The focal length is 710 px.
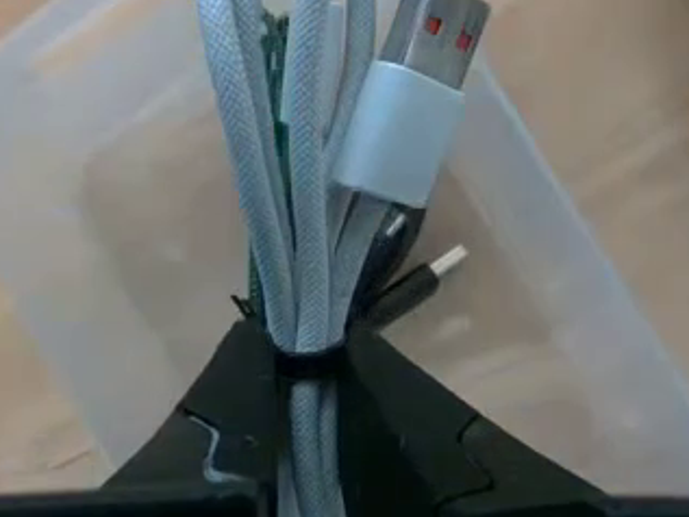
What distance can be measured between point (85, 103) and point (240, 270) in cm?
8.3

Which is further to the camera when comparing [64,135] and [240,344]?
[64,135]

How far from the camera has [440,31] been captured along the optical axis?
0.10 meters

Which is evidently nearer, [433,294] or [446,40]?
[446,40]

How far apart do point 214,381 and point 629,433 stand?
0.19m

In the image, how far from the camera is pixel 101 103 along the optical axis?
0.24 m

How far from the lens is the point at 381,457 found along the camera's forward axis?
0.07 m

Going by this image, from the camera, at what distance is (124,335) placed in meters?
0.25

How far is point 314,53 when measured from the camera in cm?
9.0

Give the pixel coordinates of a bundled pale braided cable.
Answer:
[301, 85]

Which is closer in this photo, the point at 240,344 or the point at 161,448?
the point at 161,448

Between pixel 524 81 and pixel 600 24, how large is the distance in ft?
0.09

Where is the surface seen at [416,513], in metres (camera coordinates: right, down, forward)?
(0.006, 0.023, 0.064)

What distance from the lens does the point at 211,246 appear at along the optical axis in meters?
0.24

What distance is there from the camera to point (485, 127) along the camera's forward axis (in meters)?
0.23

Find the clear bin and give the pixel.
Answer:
(561, 344)

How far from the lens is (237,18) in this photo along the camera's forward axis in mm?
88

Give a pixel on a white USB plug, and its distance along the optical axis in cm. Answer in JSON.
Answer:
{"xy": [398, 105], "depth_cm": 9.7}

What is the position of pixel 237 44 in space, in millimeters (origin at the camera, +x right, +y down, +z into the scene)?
(-13, -27, 87)

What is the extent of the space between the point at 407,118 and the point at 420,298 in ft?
0.47
